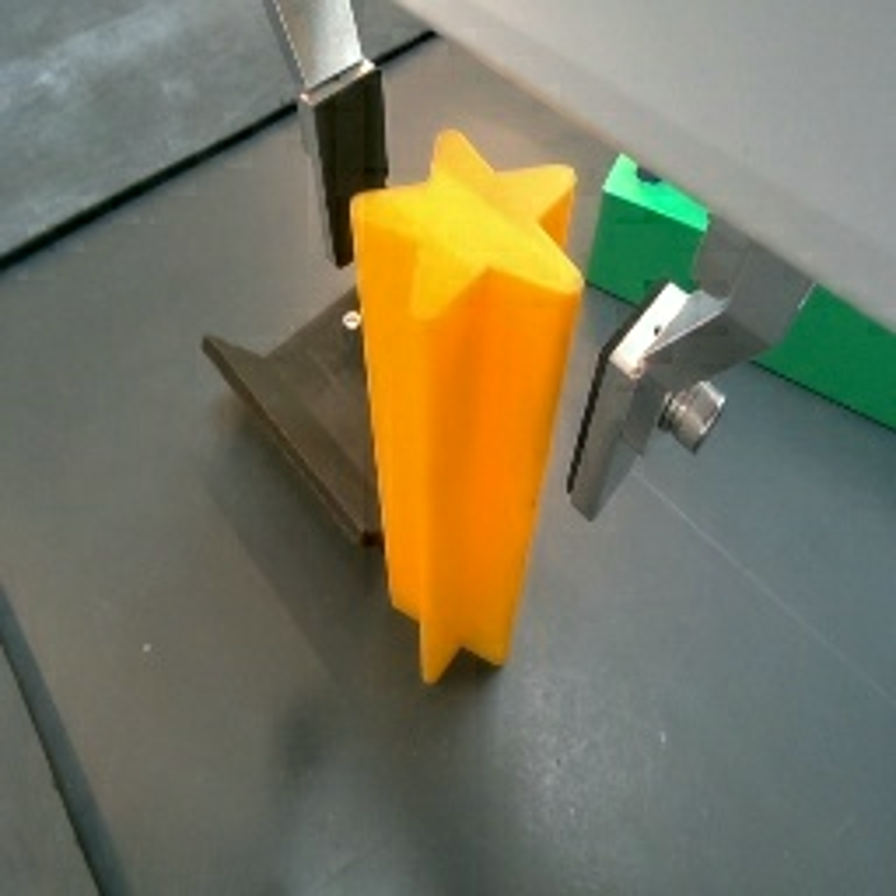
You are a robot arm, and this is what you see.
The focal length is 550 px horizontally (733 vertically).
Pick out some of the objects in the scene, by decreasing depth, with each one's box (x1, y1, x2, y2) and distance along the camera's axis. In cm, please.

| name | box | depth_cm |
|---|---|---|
| green block | [588, 158, 896, 427] | 30.6 |
| yellow star-shaped prism | [354, 133, 581, 682] | 11.8 |

